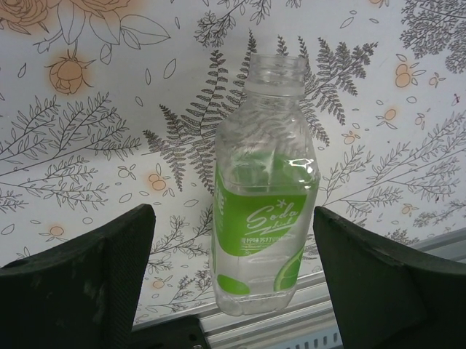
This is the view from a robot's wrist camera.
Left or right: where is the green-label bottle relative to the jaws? Right, as far as I can tell.
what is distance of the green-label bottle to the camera I'd say 5.8 in.
